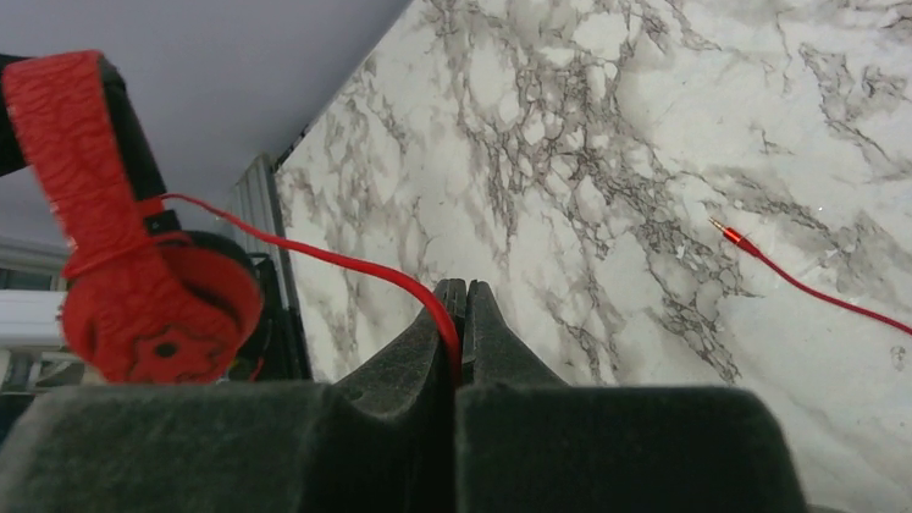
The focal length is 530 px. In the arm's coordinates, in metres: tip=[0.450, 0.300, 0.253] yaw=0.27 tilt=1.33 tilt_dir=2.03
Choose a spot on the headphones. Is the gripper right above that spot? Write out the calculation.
Headphones: at (162, 302)
Where the gripper would land: (715, 369)
Error right in the image ≈ -0.169 m
Error up in the image ≈ 0.019 m
Image right, in the arm's axes = (cos(yaw), sin(yaw)) = (cos(0.27), sin(0.27)) = (0.964, 0.267)
Image up, in the arm's axes = (-sin(yaw), cos(yaw)) = (-0.267, 0.964)
Move = error right · image right + error up · image up = -0.169 · (0.964, 0.267) + 0.019 · (-0.267, 0.964) = (-0.168, -0.027) m
Goal = tip + move = (0.450, 0.300) + (-0.168, -0.027) = (0.282, 0.273) m
Distance to move = √((-0.168)² + (-0.027)²) = 0.170 m
Lined up (within 0.02 m)? 0.170 ≥ 0.02, so no
